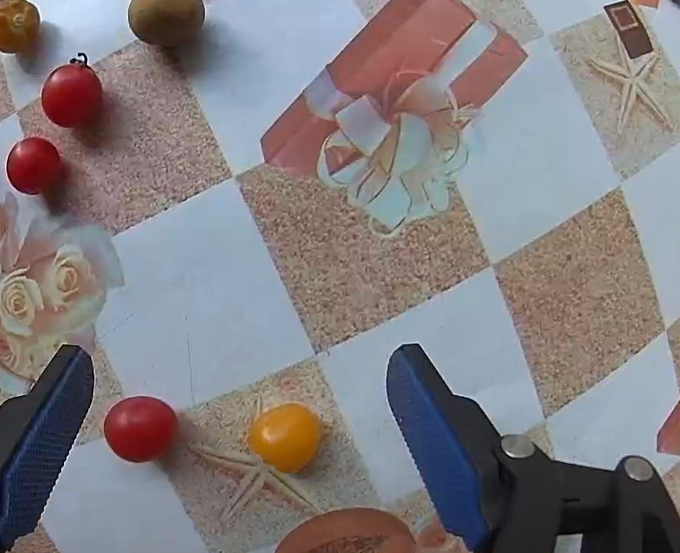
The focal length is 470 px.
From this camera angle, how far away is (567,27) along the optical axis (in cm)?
15.5

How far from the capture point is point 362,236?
0.15 m

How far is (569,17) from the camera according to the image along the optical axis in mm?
155

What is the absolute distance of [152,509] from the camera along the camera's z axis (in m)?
0.15

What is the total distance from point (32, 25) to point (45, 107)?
3.9cm

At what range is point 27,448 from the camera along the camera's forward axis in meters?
0.07

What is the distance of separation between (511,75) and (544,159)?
1.27 inches

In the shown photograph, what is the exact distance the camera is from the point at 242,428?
0.15m

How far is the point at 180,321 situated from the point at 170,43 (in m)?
0.09

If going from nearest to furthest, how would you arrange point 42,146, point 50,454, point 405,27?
point 50,454 → point 42,146 → point 405,27

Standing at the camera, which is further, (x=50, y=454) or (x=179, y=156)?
(x=179, y=156)

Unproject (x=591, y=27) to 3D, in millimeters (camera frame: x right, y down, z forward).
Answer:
(111, -97, 156)

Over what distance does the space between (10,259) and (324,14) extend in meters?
0.15

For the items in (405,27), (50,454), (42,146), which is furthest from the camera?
(405,27)

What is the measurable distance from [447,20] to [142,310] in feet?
0.49

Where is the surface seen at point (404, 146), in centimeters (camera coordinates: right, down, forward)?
(2.2, -4.2, 15.1)

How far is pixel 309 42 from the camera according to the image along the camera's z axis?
0.15m

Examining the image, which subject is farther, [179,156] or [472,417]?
[179,156]

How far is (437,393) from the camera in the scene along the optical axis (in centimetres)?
9.6

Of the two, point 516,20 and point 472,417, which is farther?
point 516,20

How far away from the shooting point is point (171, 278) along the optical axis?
14.6cm

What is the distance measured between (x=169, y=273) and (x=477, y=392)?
11.3 centimetres

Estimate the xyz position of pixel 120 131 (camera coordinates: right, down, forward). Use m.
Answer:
(-0.074, -0.050, 0.143)
